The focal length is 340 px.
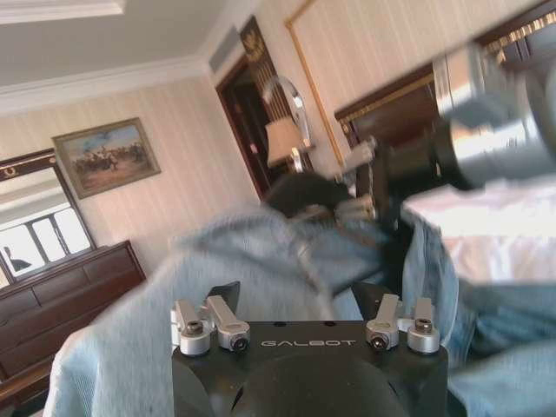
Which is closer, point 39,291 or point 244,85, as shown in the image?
point 39,291

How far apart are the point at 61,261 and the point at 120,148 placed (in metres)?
1.218

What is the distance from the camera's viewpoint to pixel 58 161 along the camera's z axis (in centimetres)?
316.5

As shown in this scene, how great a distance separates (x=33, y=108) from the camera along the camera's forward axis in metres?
3.121

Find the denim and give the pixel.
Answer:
[175, 287]

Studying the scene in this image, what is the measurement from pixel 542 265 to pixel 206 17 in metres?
3.419

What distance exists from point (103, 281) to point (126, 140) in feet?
4.853

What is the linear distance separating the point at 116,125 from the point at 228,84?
4.193 ft

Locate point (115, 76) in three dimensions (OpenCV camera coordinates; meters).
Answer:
(-1.660, -1.388, 3.465)

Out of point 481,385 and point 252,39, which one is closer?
point 481,385

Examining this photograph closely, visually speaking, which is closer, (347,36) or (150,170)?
(347,36)

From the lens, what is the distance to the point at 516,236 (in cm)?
75.5

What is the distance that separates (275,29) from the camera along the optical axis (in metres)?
2.843

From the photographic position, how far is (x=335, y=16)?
232.4 centimetres

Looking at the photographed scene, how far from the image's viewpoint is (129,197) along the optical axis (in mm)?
3468

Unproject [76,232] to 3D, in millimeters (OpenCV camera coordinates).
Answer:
(-1888, 181, 3182)

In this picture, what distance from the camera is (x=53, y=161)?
10.301 ft

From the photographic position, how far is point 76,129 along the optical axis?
3.286 meters
